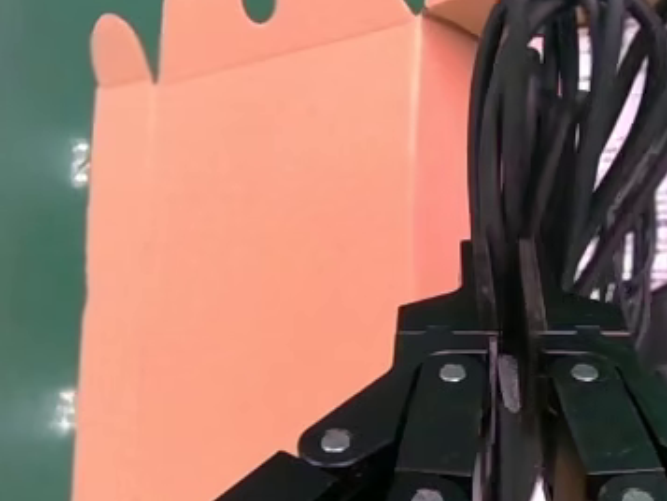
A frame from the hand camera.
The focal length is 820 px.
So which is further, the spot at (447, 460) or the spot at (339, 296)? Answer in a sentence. The spot at (339, 296) is further away.
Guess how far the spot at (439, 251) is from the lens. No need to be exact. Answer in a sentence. It's 31 cm away.
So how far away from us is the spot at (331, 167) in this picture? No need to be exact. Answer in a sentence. The spot at (331, 167) sits about 33 cm away.
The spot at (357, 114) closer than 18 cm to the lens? No
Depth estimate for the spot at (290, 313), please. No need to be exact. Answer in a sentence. It's about 35 cm away.
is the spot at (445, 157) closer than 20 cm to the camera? No
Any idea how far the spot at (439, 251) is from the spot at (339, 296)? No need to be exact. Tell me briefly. roughly 4 cm
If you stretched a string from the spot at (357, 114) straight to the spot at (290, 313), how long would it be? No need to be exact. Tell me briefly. Roughly 9 cm.
